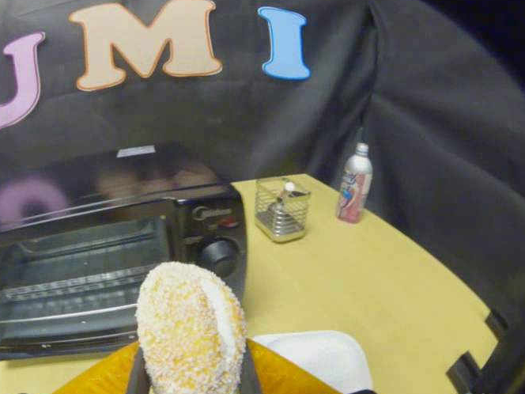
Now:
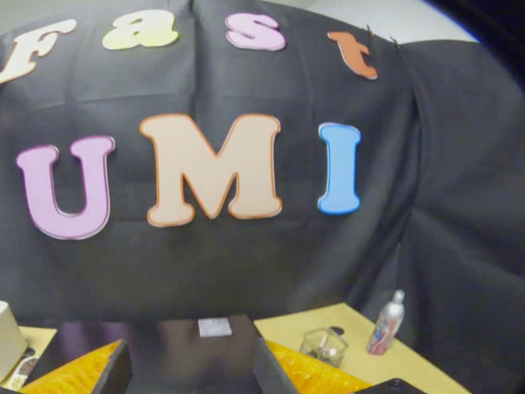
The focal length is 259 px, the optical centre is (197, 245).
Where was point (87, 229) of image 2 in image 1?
[19, 112]
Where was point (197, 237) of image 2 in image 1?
[132, 101]
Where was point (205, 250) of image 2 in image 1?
[142, 112]
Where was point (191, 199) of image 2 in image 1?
[122, 64]
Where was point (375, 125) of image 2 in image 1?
[323, 18]
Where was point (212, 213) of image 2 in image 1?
[145, 73]
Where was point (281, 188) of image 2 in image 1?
[219, 53]
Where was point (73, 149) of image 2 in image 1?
[5, 50]
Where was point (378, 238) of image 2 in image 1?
[335, 112]
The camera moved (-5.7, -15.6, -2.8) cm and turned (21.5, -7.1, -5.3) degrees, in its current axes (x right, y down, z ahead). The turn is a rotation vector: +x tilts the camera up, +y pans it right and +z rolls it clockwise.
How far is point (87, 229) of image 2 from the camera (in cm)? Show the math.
Match in image 1: (19, 112)
Lens distortion: too large to triangulate
Depth: about 62.3 cm
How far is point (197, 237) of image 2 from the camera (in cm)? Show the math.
Match in image 1: (132, 101)
Lens distortion: too large to triangulate
Depth: about 65.1 cm
